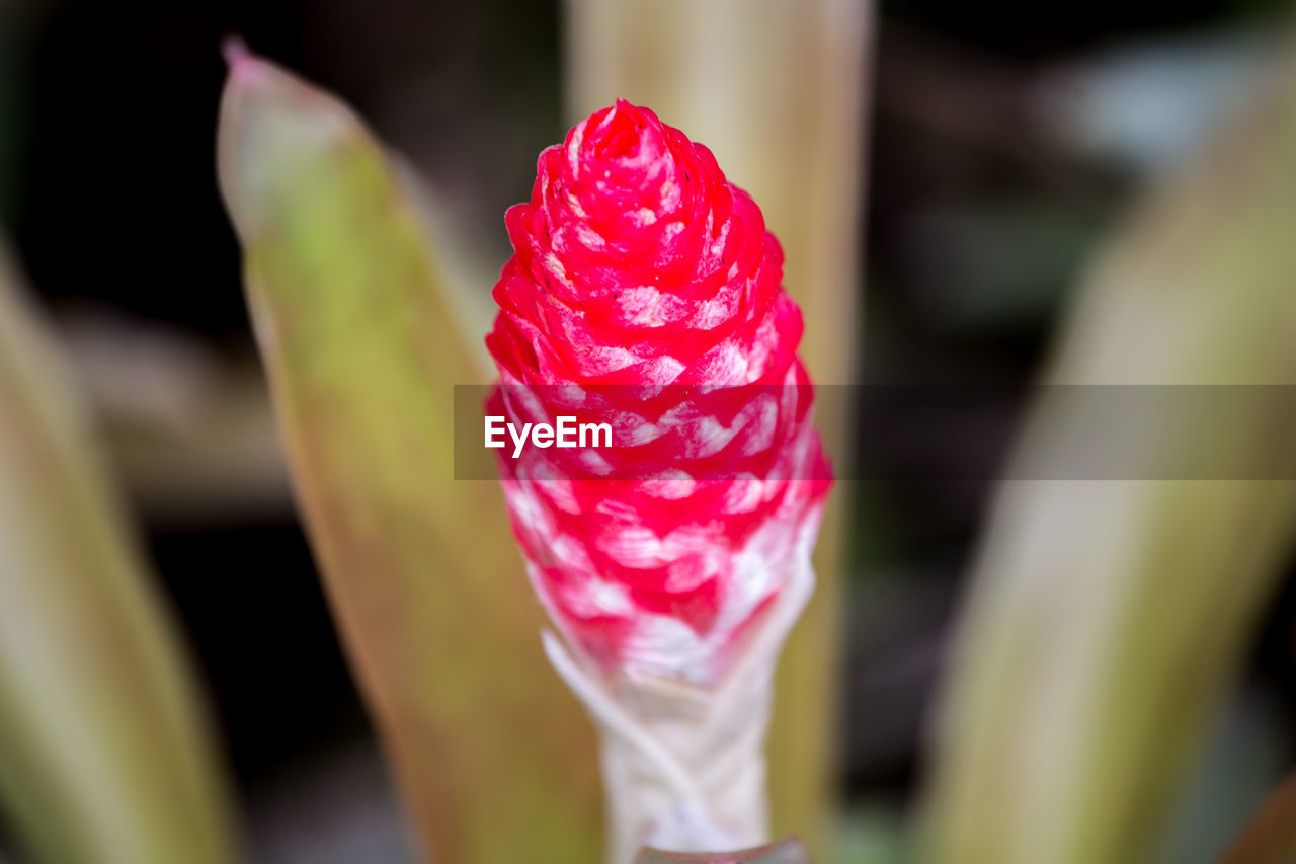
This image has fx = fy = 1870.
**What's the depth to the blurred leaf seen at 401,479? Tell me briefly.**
It's 36.1 centimeters away.

